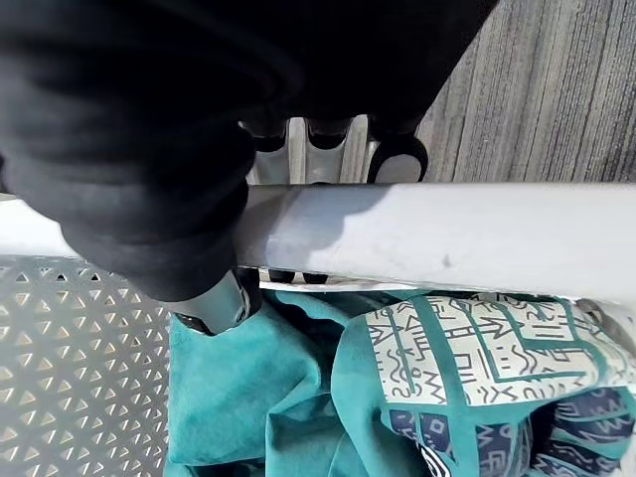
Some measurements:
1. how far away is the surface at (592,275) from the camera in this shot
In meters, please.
About 0.07 m.
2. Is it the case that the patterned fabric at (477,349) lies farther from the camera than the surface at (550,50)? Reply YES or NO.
NO
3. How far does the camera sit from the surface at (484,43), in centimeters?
Maybe 50 cm.
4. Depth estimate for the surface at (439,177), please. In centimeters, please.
59 cm from the camera.
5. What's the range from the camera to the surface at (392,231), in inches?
3 in from the camera.
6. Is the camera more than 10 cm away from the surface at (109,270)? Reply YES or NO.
NO
